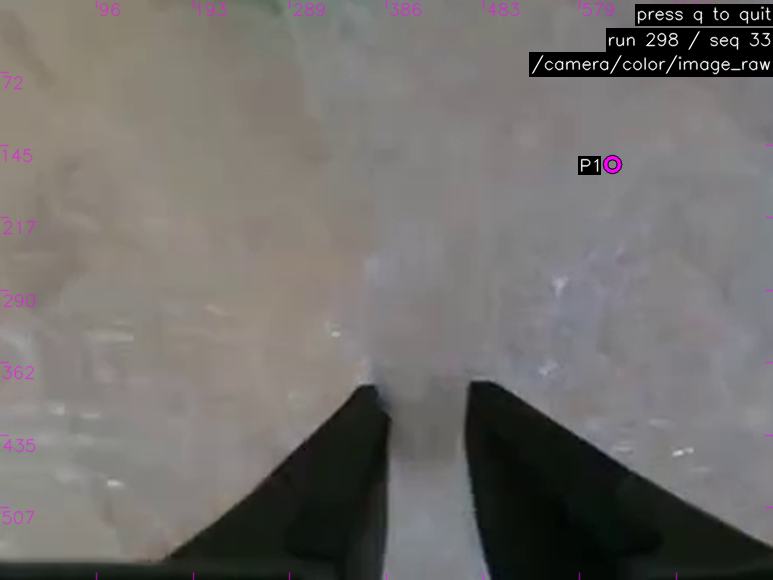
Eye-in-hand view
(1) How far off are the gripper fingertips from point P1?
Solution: roughly 9.6 cm
